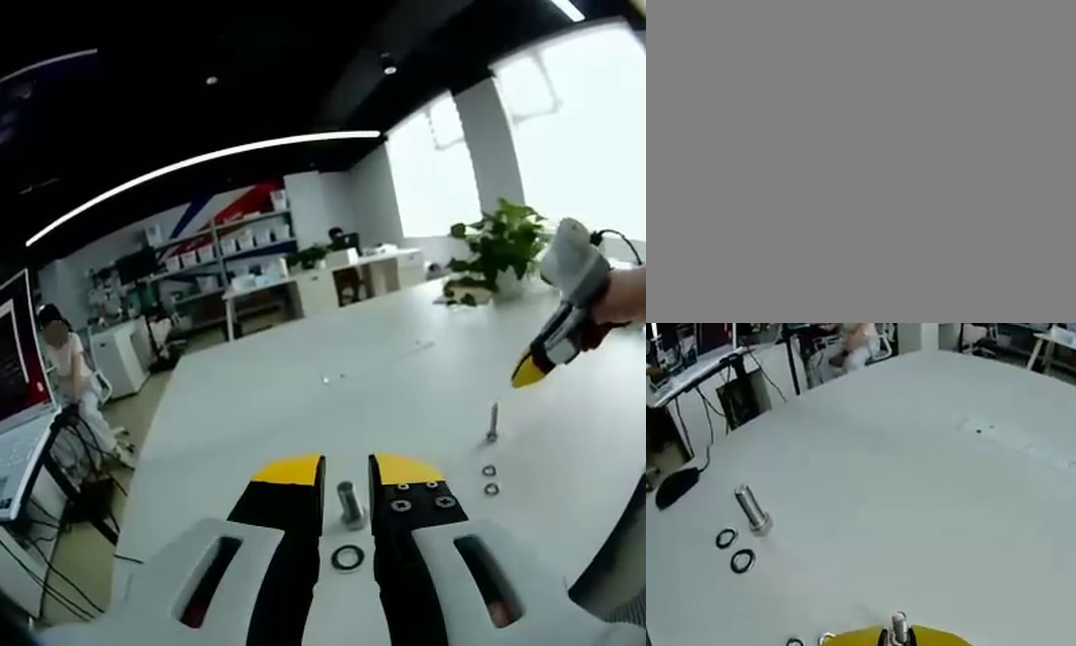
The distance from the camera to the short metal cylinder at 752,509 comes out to 28 cm.
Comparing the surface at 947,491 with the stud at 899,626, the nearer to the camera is the stud at 899,626.
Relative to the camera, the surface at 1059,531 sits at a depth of 23 cm.
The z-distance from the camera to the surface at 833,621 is 21 cm.
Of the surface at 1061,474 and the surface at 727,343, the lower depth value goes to the surface at 1061,474.
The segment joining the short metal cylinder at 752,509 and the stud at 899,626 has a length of 21 cm.
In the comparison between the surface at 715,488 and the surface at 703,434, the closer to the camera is the surface at 715,488.
